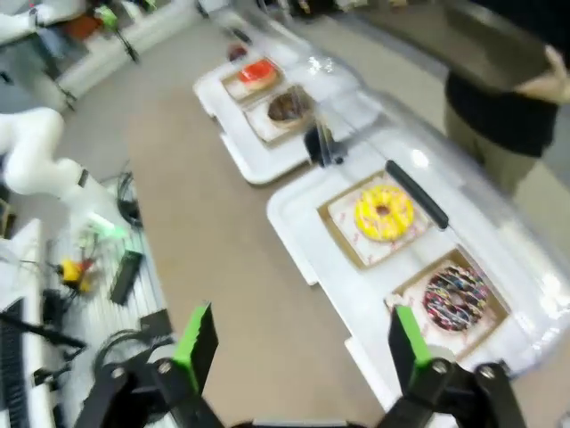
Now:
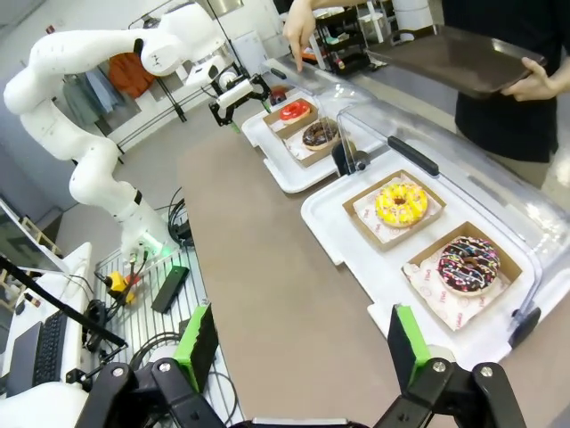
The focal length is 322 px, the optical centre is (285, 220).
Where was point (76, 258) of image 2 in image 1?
[25, 239]
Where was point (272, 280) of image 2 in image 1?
[237, 293]
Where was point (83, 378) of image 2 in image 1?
[50, 378]
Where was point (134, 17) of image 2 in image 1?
out of view
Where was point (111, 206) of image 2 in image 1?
[54, 189]
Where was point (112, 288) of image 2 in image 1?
[65, 278]
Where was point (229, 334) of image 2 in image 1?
hidden
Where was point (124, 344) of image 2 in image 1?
[84, 347]
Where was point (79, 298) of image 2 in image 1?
[33, 286]
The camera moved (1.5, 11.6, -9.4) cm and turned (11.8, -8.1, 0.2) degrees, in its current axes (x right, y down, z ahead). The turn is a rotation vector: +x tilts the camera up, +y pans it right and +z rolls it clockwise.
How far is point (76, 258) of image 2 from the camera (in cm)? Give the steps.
In image 1: (25, 239)
Lens distortion: too large to triangulate
Depth ≈ 109.6 cm
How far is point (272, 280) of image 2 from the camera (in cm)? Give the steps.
In image 1: (237, 293)
Lens distortion: small
Without the rotation = (237, 293) rotated by (-11.8, 8.1, -0.2) degrees = (282, 366)
Disparity in y = 366 − 280 = 86 px
Pixels from centre = 366 − 220 = 146 px
Depth = (focal length × move down − pixels from centre × move ahead) / disparity = (322 × 11.6 − 146 × (-9.4)) / 86 = (3735.2 − (-1372.4)) / 86 = 5107.6 / 86 = 59.4 cm
